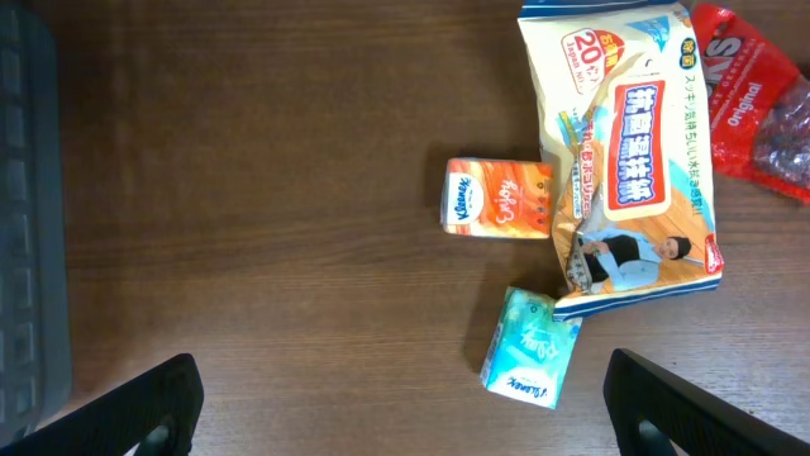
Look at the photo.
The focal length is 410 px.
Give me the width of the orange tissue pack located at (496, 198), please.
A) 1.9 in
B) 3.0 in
B

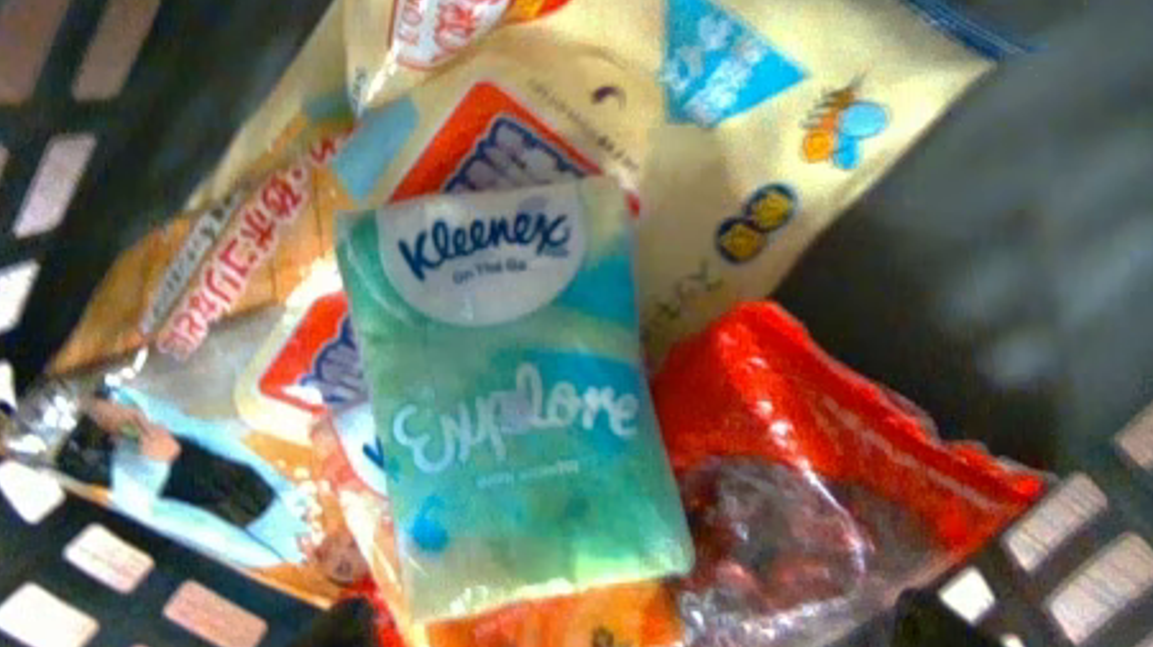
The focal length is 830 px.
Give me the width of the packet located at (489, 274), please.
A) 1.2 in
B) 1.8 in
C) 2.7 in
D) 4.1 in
B

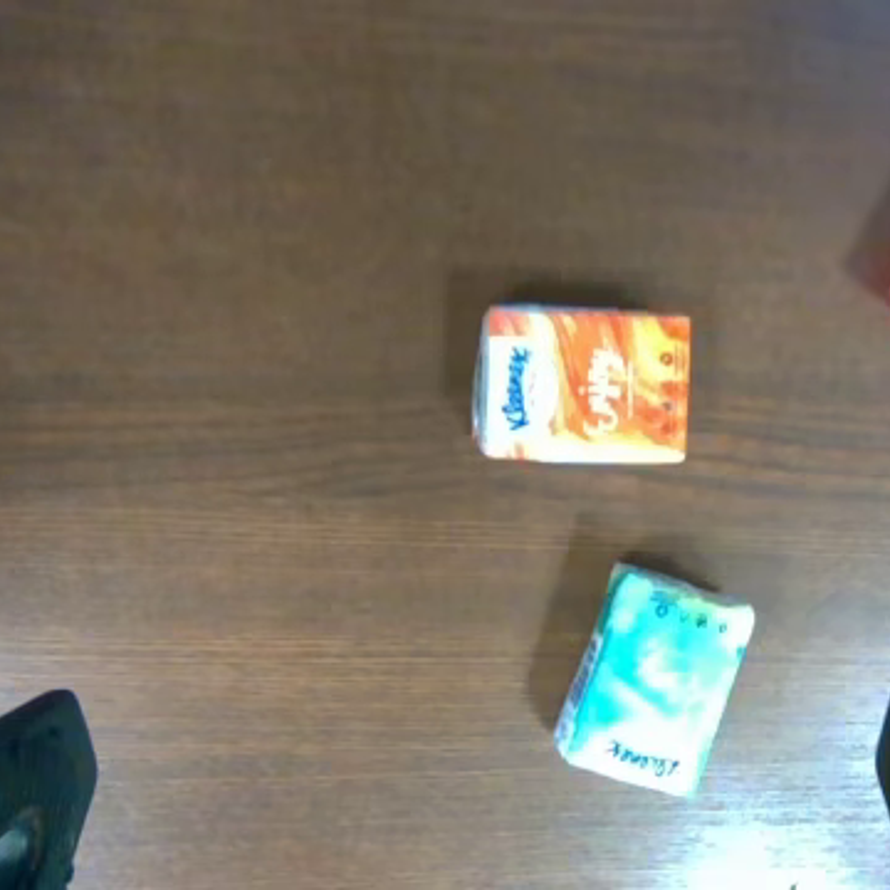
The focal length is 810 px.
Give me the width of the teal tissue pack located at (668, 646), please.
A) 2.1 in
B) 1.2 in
A

